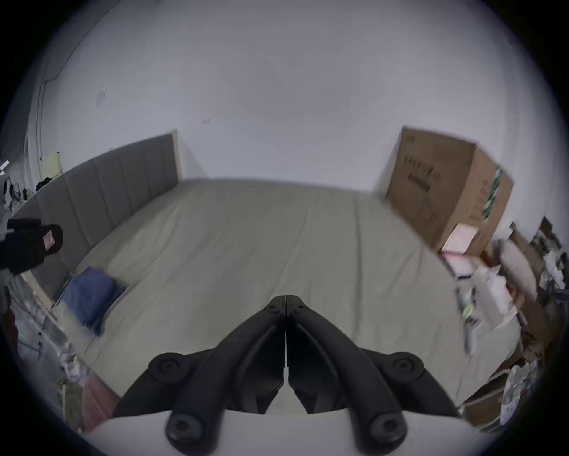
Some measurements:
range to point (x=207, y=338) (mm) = 268
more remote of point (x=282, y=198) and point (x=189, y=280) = point (x=282, y=198)
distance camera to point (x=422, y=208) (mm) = 643
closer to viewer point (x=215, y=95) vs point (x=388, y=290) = point (x=388, y=290)
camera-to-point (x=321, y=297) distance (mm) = 375
